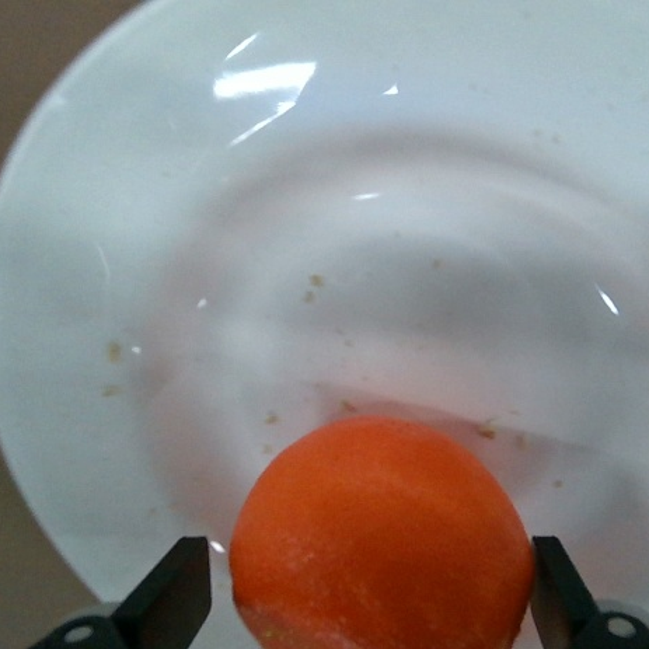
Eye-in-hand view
Question: Horizontal alignment with the plate at (538,230) requires moving which way, left or right?
Answer: right

Question: Relative to my fingertips, how far to the side is the orange at (380,550) (mm)?
Answer: right: 5

Question: As seen by the hand camera, should the hand move up or down to line up on the plate at (538,230)?
Answer: up

